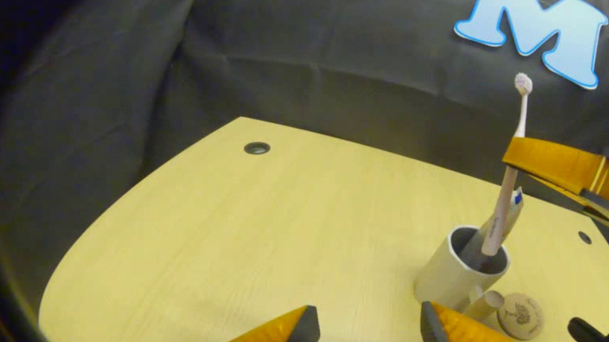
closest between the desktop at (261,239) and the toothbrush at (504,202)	the toothbrush
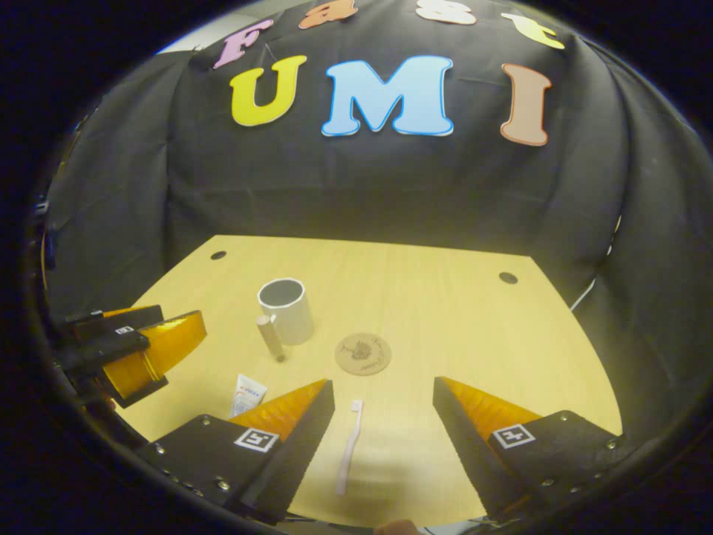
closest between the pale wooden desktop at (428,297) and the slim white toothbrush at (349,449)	the slim white toothbrush
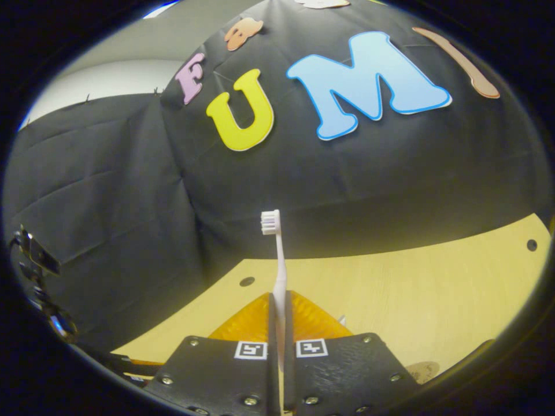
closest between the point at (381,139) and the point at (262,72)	the point at (381,139)
